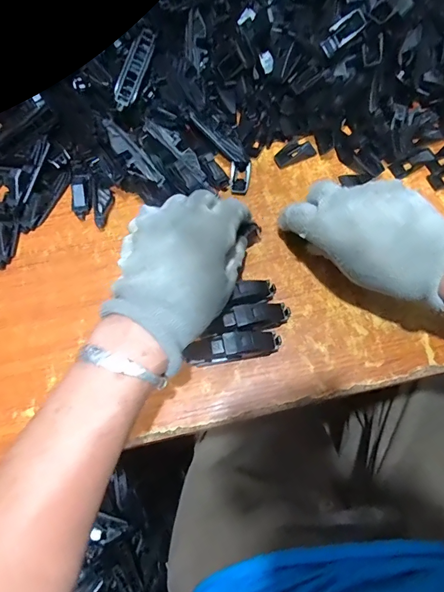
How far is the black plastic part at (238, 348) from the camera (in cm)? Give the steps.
Opposite edges: (183, 355), (280, 339)
Real size ≈ 8.0 cm
Size in the image = √((280 − 183)² + (355 − 339)²) = 98 px
Focal length ≈ 390 px
Distance from the camera = focal length × real size / size in the image = 390 × 8.0 / 98 = 31.8 cm
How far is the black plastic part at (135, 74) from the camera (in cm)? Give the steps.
Opposite edges: (149, 29), (119, 110)
Real size ≈ 8.3 cm
Size in the image = √((149 − 119)² + (110 − 29)²) = 86 px
Distance from the camera = focal length × real size / size in the image = 390 × 8.3 / 86 = 37.6 cm
